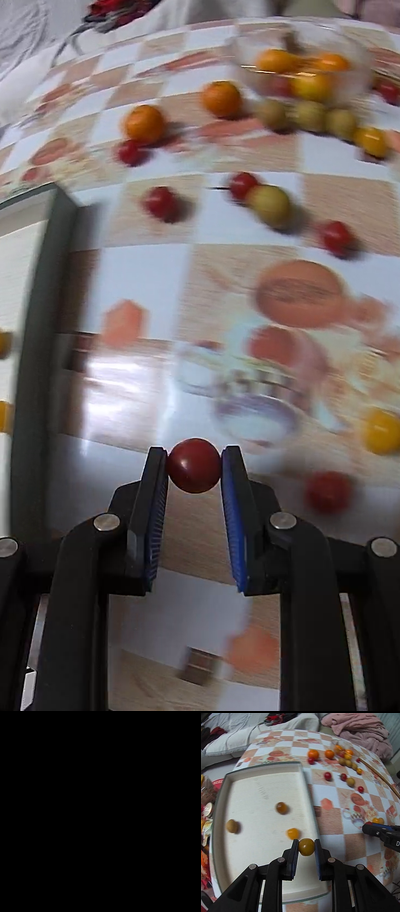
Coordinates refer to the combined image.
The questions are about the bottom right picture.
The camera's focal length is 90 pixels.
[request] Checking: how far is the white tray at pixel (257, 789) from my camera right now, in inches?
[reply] Approx. 8.0 in.
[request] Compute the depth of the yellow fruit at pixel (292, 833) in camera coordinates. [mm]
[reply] Approx. 159 mm.
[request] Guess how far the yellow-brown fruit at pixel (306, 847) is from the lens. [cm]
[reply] Approx. 10.2 cm.
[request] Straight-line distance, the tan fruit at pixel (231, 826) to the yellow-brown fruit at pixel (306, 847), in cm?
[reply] Approx. 14.6 cm.
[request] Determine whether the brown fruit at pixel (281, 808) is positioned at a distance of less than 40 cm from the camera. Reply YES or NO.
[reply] YES.
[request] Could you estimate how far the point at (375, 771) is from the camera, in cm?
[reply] Approx. 30.7 cm.
